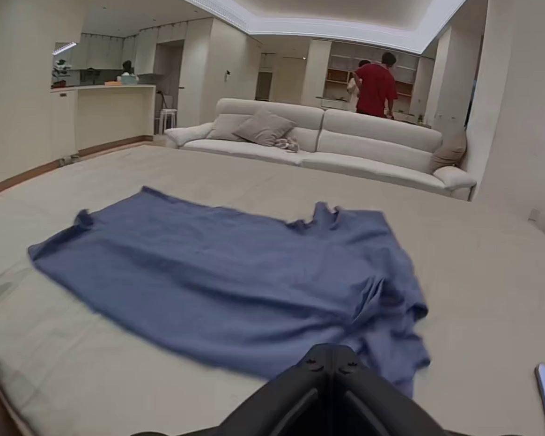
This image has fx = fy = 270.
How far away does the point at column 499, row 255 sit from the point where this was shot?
That's 0.48 m.

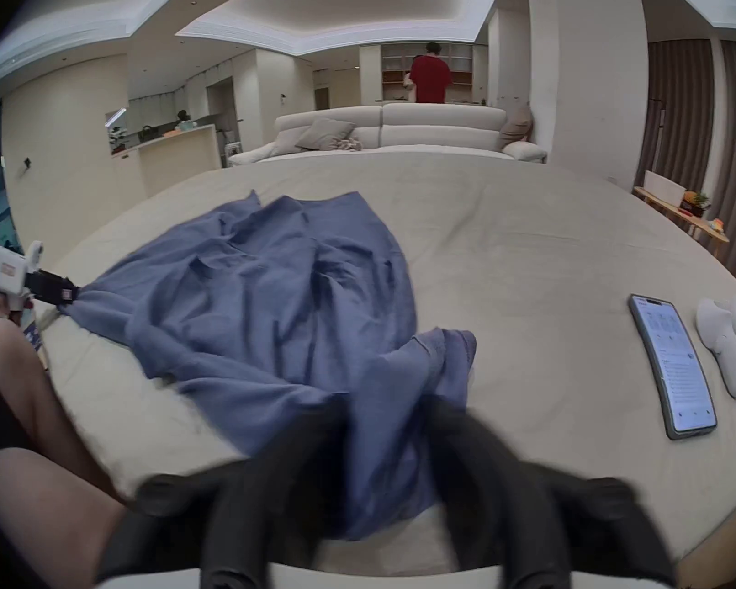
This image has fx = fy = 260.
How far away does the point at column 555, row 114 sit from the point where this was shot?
That's 1.10 m.

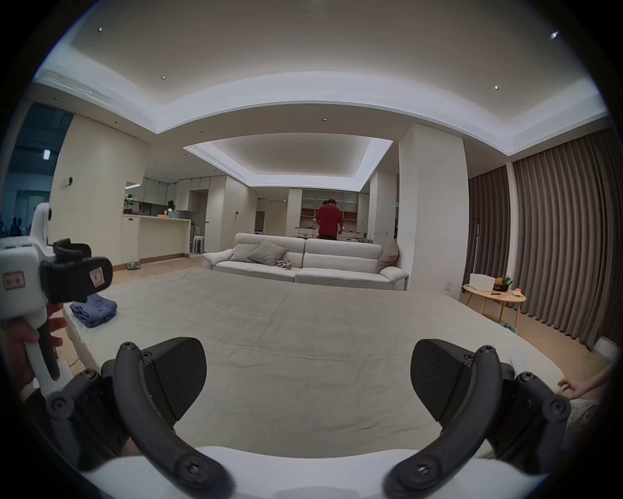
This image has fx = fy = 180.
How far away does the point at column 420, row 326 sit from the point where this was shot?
That's 0.64 m.

